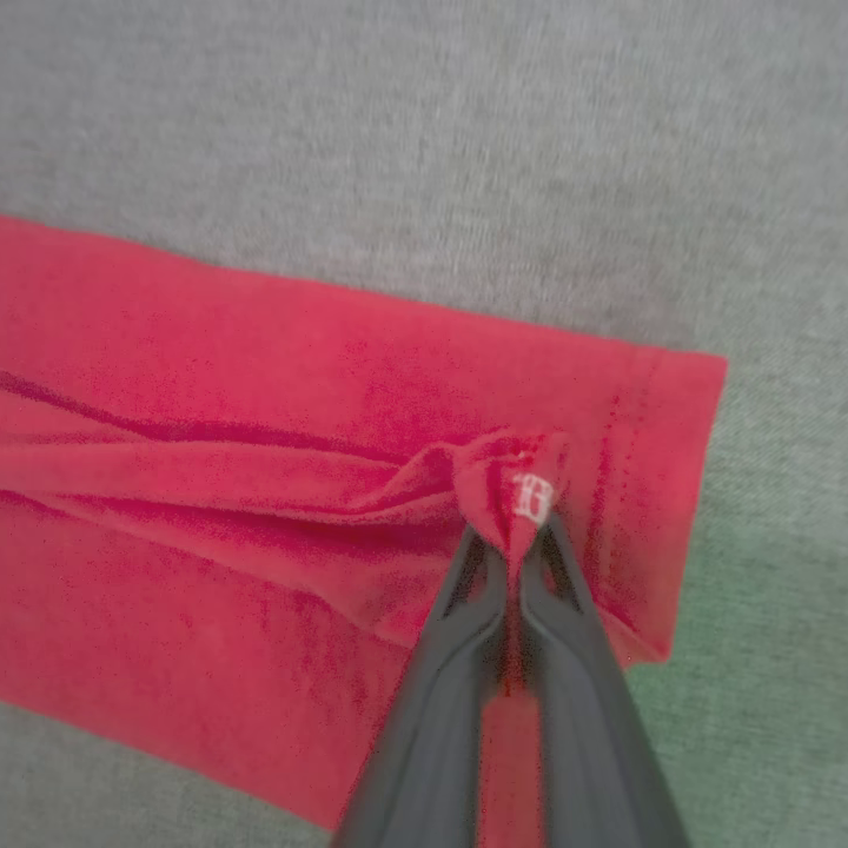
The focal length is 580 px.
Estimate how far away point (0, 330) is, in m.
0.144
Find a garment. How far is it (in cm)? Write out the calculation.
Location: (97, 353)
Endpoints: (137, 747), (235, 270)
Size in pixels = √((235 - 137)² + (747 - 270)²) = 487 px
True size ≈ 11.5 cm
Depth = focal length · true size / size in pixels = 580 · 11.5 / 487 = 13.7 cm
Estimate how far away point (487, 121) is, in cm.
14.6
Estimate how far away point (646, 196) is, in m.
0.140
